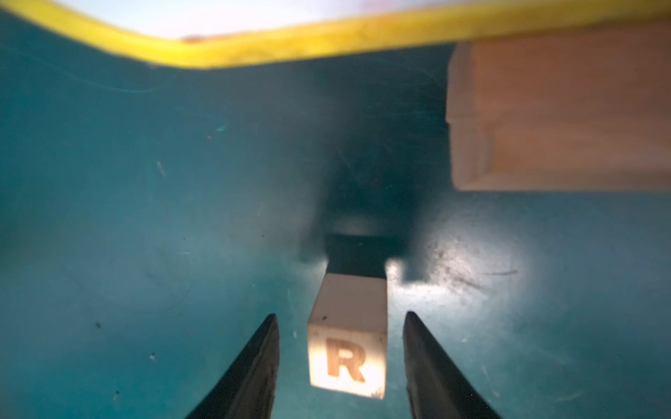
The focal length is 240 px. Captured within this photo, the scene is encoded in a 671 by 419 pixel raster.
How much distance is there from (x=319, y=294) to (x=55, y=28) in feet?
0.522

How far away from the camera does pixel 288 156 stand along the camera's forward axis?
0.328 ft

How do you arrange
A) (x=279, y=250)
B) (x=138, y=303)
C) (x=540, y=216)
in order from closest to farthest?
(x=540, y=216) < (x=279, y=250) < (x=138, y=303)

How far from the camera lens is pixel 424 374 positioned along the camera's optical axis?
67 millimetres

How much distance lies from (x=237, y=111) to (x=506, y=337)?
0.488 feet

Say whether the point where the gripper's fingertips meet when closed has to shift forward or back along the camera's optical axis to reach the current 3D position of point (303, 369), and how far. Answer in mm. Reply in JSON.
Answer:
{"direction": "forward", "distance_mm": 40}

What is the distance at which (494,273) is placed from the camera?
0.319ft

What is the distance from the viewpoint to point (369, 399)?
0.131m

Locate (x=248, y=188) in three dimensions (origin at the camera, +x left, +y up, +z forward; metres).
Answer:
(0.039, 0.007, 0.108)

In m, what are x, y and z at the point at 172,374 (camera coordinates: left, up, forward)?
(0.110, -0.108, 0.159)

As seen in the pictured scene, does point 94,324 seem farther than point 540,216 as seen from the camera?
Yes

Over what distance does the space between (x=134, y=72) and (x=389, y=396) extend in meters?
0.193

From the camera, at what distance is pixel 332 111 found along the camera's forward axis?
0.092 meters

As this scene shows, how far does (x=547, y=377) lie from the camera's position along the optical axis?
4.17 inches

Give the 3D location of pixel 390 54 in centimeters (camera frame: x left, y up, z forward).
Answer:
(-2.0, 4.9, 8.2)

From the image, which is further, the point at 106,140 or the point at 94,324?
the point at 94,324

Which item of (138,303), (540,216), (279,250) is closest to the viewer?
(540,216)

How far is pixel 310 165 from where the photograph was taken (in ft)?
0.325

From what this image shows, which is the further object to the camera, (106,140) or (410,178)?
(106,140)

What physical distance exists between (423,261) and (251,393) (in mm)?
78

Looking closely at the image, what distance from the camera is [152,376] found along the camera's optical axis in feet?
0.541

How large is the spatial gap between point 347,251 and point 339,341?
0.116 ft

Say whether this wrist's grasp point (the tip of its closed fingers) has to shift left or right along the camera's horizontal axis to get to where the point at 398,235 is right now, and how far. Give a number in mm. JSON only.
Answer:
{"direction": "right", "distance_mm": 23}

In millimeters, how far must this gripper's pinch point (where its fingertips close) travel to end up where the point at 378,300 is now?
20

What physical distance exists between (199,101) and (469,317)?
0.485 feet

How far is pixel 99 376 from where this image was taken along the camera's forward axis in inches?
7.00

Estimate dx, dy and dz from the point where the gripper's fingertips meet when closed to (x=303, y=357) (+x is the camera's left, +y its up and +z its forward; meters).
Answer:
(0.022, -0.029, 0.037)
